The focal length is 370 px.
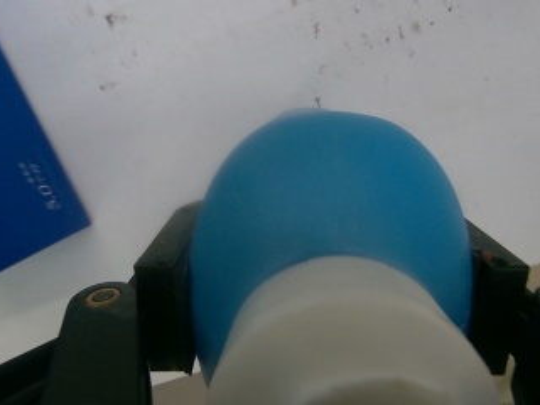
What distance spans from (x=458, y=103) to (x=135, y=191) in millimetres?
230

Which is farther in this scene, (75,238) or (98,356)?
(75,238)

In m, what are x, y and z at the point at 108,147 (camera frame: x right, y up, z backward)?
(-0.111, 0.038, -0.254)

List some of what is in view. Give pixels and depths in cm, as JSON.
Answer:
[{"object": "blue bottle", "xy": [333, 228], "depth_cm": 7.0}]

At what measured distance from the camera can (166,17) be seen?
0.237 meters

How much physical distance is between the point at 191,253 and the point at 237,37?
19.6 cm

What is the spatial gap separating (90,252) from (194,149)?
11.0 centimetres

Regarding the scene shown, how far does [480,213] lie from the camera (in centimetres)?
25.8

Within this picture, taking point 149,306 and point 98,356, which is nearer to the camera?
point 98,356

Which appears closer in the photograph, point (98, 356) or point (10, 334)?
point (98, 356)

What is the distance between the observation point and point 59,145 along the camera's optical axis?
0.253 metres

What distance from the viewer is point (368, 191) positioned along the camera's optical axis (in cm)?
7.4

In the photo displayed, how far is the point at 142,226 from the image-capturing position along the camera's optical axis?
26.6 centimetres

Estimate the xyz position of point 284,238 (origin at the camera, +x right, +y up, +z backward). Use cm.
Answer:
(0.3, -0.7, -7.1)

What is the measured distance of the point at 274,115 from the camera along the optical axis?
0.813 feet

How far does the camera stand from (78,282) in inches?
10.83

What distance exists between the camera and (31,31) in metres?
0.240

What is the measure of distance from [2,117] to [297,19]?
19.0cm
